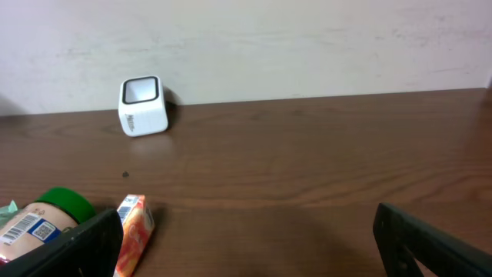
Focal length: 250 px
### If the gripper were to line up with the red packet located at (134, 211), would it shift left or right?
Left

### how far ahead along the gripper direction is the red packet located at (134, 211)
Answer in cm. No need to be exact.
13 cm

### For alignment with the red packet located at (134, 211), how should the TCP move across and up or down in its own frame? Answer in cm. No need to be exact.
Left: 11 cm; down: 10 cm

